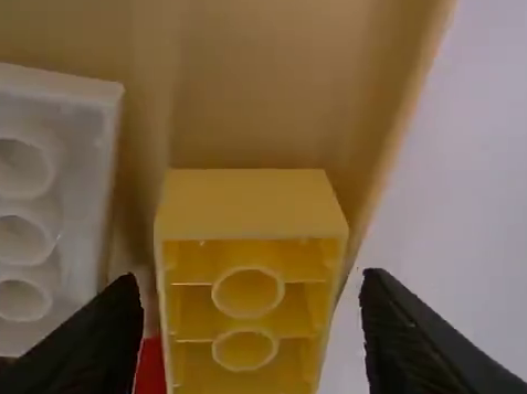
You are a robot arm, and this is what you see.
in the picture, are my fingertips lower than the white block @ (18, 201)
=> Yes
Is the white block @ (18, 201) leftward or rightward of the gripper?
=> left
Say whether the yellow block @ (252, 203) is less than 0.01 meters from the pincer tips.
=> No
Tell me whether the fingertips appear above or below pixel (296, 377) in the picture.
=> Above
